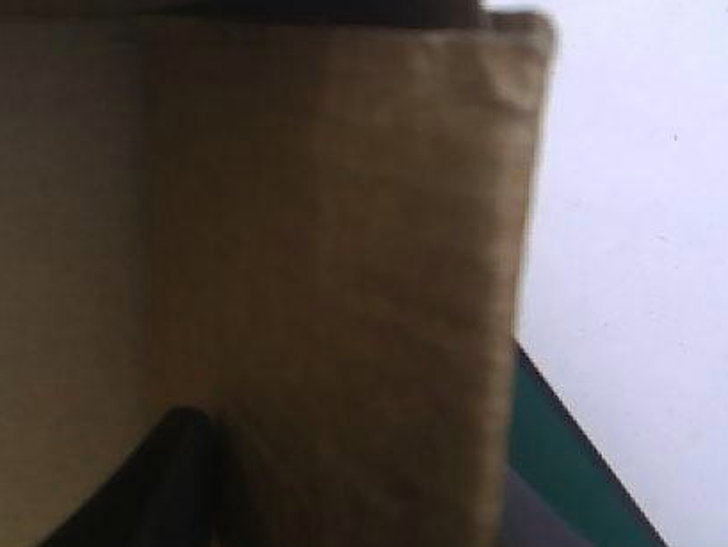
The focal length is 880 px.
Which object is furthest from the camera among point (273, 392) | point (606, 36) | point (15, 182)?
point (606, 36)

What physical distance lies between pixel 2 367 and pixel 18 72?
0.058 m

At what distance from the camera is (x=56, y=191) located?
0.530 feet

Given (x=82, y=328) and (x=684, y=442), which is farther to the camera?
(x=684, y=442)

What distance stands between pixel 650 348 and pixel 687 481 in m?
0.040

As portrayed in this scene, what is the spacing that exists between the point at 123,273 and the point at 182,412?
0.061 metres

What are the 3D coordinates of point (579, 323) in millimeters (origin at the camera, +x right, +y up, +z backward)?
(54, -12, -228)

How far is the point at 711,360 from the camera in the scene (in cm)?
23.6

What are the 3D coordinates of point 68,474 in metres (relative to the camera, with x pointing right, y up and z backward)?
(-0.060, -0.041, -0.179)

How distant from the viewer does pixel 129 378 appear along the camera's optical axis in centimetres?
17.5

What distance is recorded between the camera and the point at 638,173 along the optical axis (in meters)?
0.222

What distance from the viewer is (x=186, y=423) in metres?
0.111

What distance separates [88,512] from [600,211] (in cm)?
16.4

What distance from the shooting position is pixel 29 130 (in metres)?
0.158

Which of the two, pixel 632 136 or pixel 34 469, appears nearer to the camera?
pixel 34 469

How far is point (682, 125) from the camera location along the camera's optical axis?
0.220 meters

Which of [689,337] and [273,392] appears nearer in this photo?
[273,392]

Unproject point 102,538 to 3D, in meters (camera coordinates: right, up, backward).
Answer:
(-0.025, -0.025, -0.084)

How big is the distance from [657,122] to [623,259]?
0.113ft

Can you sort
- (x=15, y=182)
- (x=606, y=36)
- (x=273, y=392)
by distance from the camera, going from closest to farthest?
(x=273, y=392) → (x=15, y=182) → (x=606, y=36)

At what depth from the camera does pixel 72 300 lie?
0.168m

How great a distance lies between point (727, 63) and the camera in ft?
0.716

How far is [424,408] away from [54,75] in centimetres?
11.0
